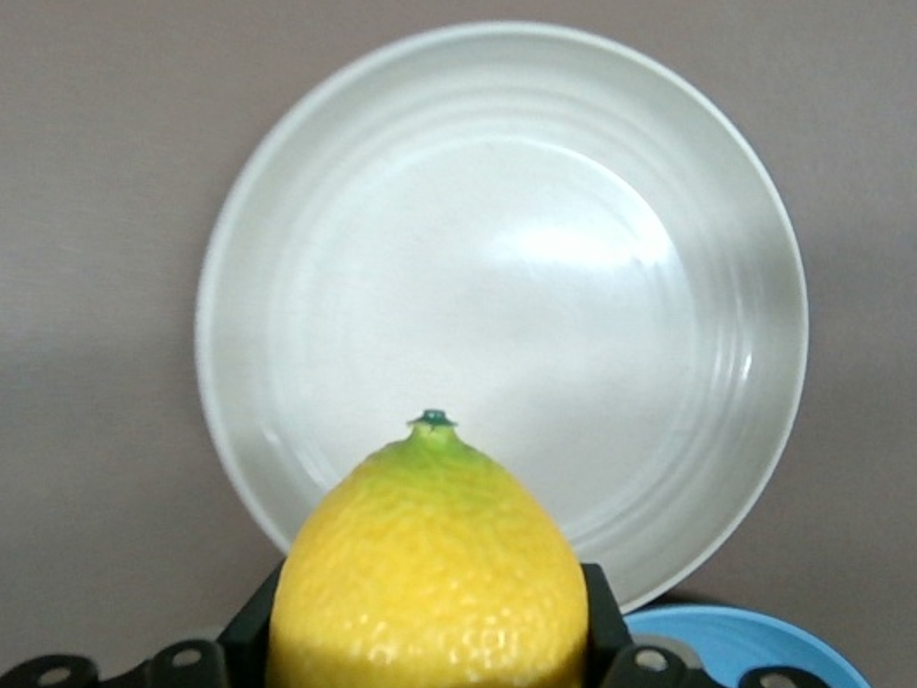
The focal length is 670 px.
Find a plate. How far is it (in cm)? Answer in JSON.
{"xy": [504, 226], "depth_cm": 22.5}
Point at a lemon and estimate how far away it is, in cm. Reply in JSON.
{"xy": [428, 628], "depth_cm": 11.0}
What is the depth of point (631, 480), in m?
0.241
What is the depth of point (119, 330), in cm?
21.8
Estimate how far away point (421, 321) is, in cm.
22.4
